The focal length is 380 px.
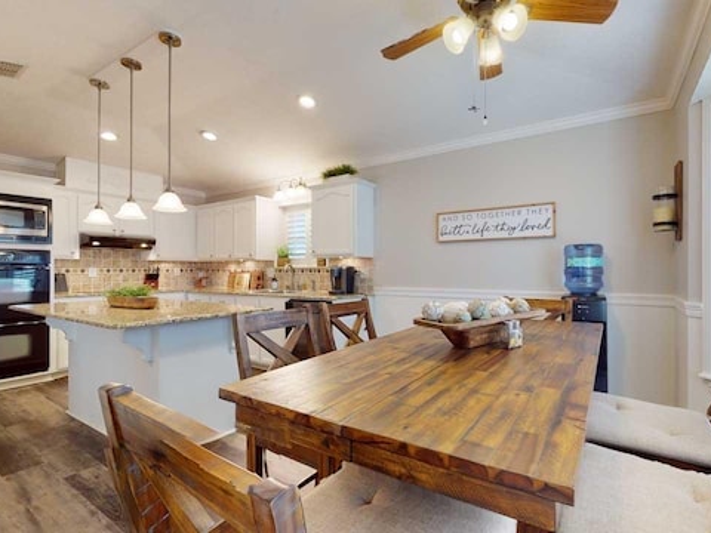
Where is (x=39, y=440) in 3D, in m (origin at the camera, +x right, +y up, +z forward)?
(-2.12, -1.18, 2.87)

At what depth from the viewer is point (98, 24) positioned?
2615 mm

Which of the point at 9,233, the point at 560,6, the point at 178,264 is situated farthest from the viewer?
the point at 178,264

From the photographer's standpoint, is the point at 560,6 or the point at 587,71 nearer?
the point at 560,6

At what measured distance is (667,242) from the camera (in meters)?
2.55

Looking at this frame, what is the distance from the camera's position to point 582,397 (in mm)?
871

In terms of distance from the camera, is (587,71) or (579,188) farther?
(579,188)

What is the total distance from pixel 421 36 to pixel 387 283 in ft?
8.68

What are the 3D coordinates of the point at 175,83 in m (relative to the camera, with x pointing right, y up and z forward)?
(-1.41, 1.47, 3.26)

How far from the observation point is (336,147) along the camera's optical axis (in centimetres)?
407

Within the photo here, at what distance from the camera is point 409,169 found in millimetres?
3924

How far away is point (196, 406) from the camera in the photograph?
2621mm

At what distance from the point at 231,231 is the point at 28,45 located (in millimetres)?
2754

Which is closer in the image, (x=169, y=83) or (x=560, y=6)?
(x=560, y=6)

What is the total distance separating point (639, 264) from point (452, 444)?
282 centimetres

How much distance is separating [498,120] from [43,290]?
468cm

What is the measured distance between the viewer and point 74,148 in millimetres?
4498

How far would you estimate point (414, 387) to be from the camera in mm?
991

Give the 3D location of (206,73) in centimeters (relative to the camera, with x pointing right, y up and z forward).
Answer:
(-112, 148, 309)

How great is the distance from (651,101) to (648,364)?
1.94 metres

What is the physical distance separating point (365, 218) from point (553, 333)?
269 cm

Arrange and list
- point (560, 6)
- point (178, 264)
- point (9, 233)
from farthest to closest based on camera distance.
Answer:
1. point (178, 264)
2. point (9, 233)
3. point (560, 6)

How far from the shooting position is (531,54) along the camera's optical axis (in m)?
2.44
